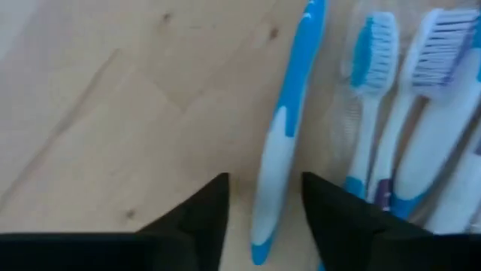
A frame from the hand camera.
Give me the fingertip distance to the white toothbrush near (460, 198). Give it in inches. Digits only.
2.9
